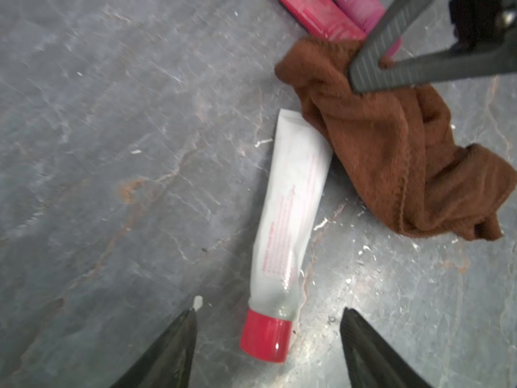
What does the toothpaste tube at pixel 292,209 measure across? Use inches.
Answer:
1.3in
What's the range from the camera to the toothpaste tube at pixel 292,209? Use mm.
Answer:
135mm
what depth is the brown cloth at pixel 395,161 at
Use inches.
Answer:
5.1in
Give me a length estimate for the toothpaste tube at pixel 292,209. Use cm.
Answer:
13.8cm
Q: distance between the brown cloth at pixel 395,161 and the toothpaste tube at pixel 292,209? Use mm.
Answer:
67mm
